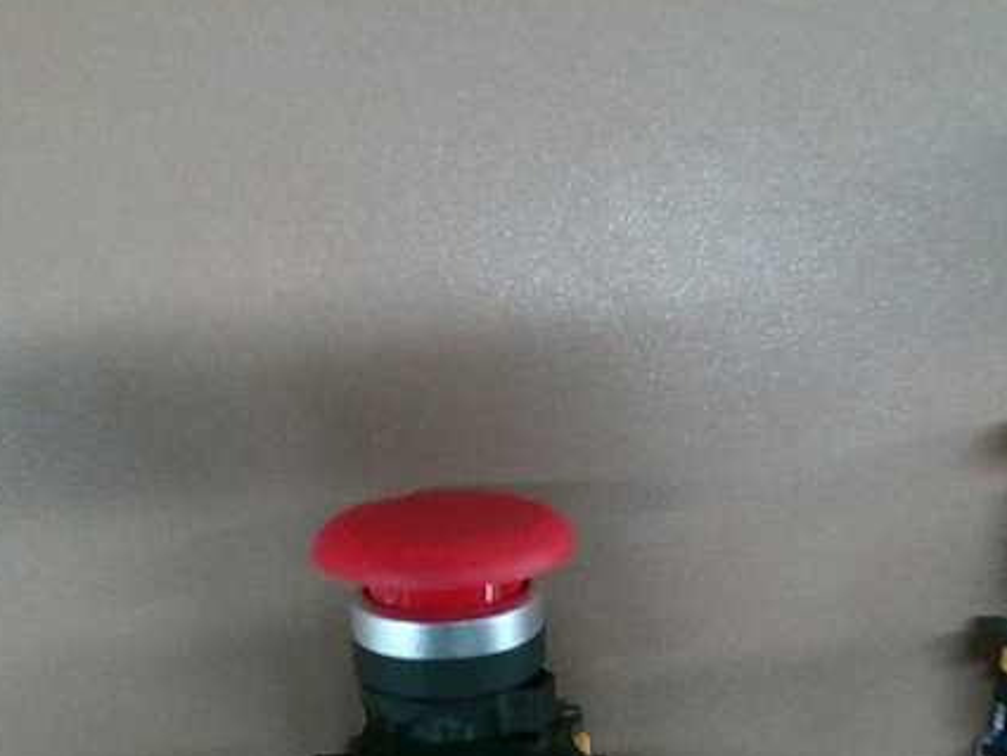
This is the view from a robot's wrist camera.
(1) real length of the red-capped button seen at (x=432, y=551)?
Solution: 3.6 centimeters
